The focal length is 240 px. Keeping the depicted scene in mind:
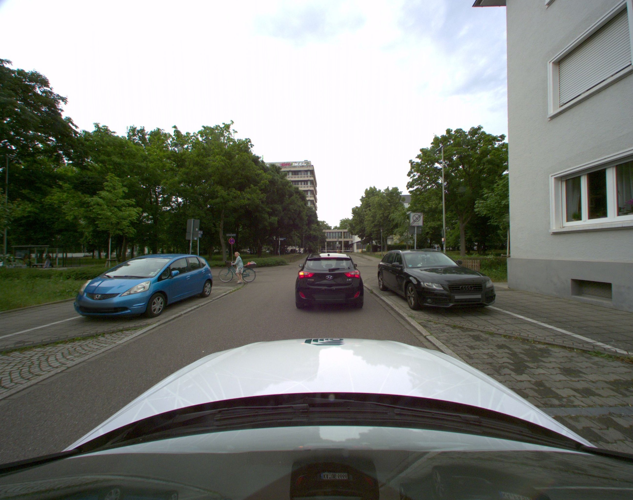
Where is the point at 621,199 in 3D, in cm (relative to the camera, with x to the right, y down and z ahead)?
(689, -111, 543)

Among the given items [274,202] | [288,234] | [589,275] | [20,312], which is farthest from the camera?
[288,234]

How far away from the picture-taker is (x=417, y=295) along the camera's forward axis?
5362 mm

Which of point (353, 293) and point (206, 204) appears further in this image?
point (206, 204)

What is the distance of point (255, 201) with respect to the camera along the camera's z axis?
23.6 m

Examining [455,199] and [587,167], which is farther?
[455,199]

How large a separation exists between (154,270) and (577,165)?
11990 millimetres

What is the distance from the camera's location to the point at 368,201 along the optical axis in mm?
48294

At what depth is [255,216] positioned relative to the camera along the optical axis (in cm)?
3292

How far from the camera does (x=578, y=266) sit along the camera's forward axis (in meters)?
5.77

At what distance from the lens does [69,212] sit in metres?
27.5

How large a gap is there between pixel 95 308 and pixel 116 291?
520 mm

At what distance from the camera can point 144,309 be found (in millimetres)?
5562

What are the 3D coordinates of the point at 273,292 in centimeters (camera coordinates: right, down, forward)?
(-178, 163, 881)

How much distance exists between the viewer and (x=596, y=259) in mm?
5438

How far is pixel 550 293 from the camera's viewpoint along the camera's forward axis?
6485 millimetres

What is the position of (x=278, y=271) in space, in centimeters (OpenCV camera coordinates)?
(-315, 169, 1750)

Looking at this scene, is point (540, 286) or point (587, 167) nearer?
point (587, 167)

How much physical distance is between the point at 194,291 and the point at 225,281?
4954 mm

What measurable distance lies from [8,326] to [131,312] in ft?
7.47

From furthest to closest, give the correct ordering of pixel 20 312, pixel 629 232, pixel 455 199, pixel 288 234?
pixel 288 234, pixel 455 199, pixel 20 312, pixel 629 232

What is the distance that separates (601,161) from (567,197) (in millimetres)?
1434

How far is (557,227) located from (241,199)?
2345 cm
